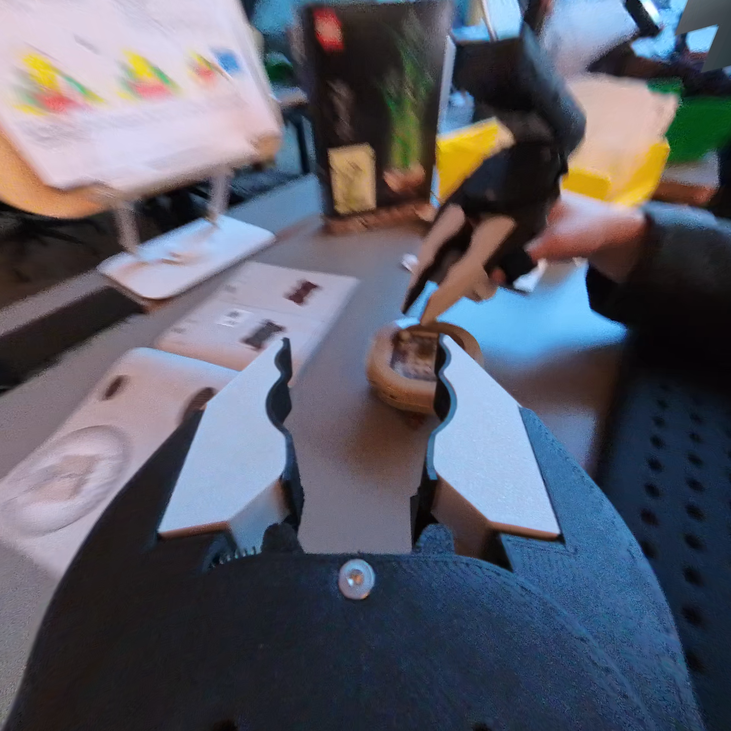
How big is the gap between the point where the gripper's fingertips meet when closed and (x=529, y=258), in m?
0.192

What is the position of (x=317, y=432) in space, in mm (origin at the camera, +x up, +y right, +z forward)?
(-59, -42, 272)

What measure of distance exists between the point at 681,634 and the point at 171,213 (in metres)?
2.384

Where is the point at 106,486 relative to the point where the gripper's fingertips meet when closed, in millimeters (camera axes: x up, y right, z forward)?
(-111, -206, 93)

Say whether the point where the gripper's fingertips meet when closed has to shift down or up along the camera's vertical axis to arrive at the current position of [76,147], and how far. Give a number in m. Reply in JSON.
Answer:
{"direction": "up", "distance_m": 0.198}

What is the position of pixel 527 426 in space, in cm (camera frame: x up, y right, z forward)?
(-1.7, 4.4, 8.4)

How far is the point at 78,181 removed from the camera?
300mm

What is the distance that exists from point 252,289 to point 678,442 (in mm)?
463

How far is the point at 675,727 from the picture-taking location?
0.129 ft

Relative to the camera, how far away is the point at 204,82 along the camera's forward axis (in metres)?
0.368

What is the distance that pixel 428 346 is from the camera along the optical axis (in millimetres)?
276

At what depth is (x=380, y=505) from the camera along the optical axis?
229 mm

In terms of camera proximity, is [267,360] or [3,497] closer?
[267,360]

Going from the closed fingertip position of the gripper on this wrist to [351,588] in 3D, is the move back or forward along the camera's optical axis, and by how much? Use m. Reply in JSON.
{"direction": "back", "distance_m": 0.100}

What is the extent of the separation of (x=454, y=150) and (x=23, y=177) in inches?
21.42

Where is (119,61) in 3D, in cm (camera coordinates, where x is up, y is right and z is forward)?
(31.0, -25.1, 31.3)

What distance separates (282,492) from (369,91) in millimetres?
519

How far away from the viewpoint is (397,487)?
237 millimetres

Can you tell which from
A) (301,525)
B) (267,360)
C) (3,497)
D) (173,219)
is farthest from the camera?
(173,219)

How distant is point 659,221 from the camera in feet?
0.825

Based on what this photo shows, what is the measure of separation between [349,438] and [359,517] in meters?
0.065

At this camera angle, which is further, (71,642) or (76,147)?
(76,147)

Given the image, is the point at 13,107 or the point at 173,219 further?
the point at 173,219

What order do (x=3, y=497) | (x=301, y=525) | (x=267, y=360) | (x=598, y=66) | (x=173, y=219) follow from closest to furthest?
(x=267, y=360) < (x=301, y=525) < (x=3, y=497) < (x=598, y=66) < (x=173, y=219)

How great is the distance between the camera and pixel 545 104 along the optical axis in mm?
199

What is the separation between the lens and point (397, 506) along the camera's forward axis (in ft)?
0.747

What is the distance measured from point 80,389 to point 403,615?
400mm
